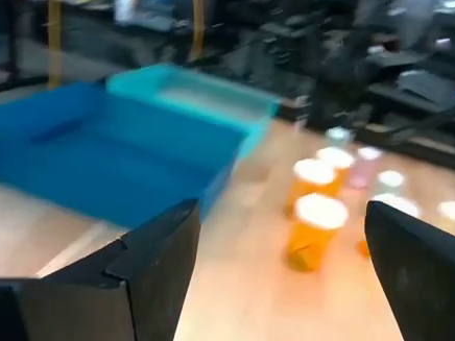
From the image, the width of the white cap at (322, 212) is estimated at 5 centimeters.
